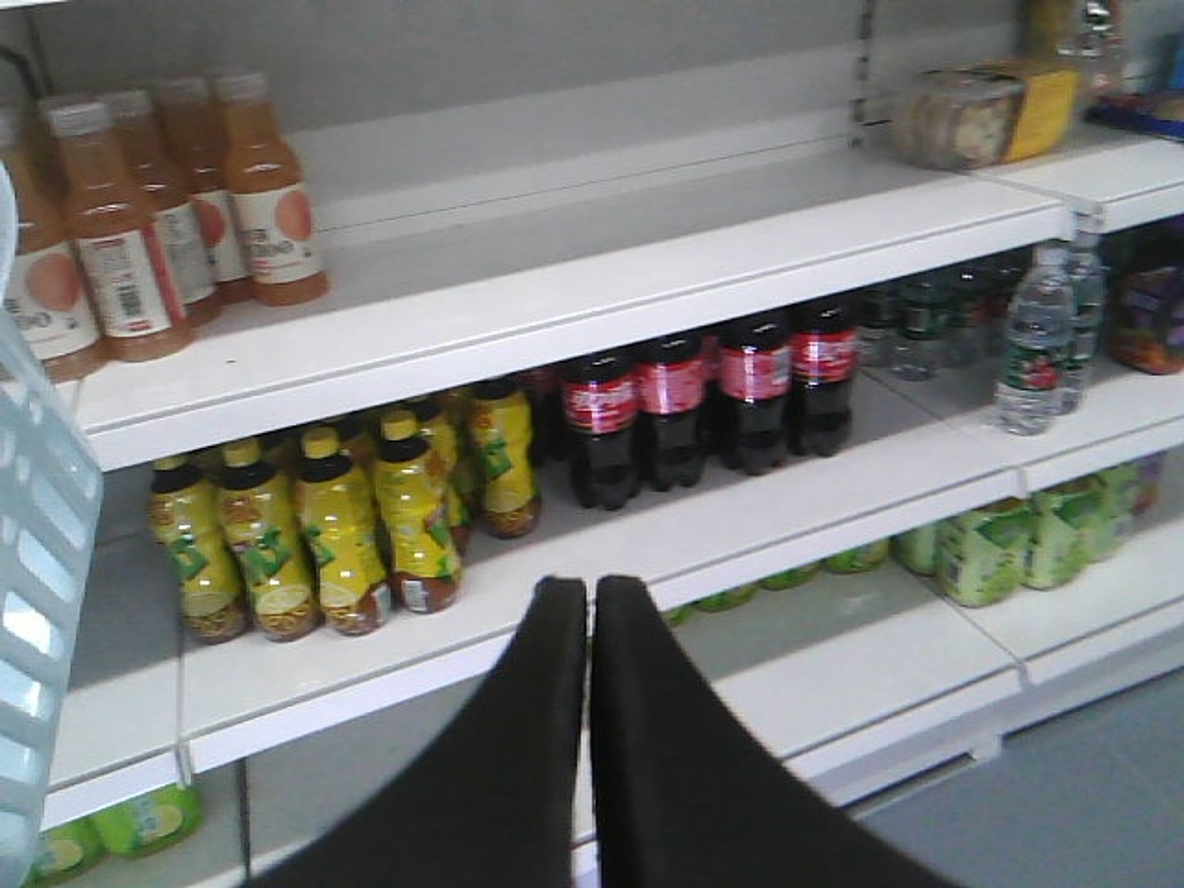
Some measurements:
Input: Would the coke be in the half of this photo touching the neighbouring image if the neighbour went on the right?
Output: yes
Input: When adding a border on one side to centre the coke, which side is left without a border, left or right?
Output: left
